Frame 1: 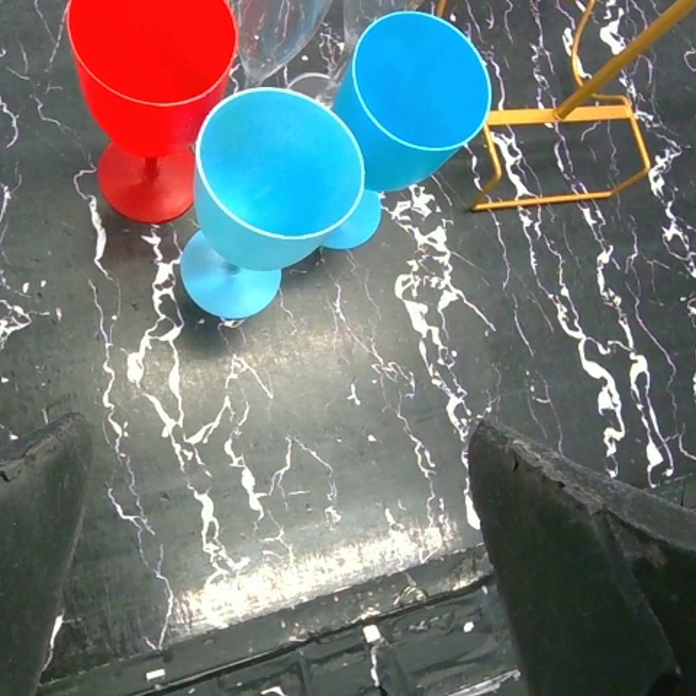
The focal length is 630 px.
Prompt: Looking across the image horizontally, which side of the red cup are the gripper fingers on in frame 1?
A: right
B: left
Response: A

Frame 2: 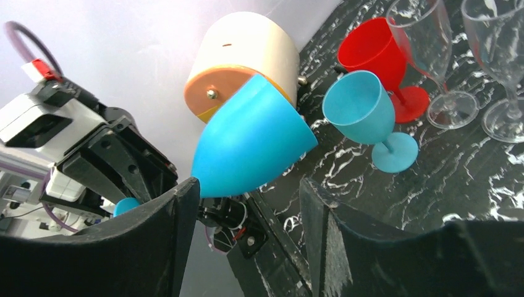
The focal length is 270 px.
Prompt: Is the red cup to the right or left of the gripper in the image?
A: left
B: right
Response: B

